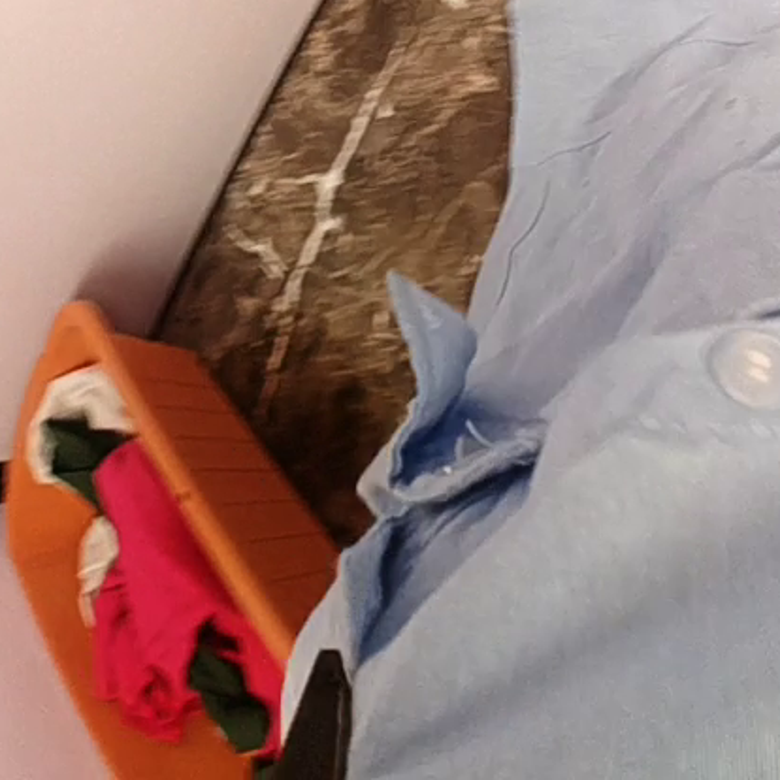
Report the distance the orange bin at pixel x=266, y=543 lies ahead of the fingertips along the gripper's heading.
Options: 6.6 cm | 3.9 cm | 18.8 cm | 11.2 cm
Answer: 18.8 cm
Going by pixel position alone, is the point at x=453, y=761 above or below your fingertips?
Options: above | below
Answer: below
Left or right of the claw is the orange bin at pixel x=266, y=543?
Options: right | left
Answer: left
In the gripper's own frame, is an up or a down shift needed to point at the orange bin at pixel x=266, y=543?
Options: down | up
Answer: down
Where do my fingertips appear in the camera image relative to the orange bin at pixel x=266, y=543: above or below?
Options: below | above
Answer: below
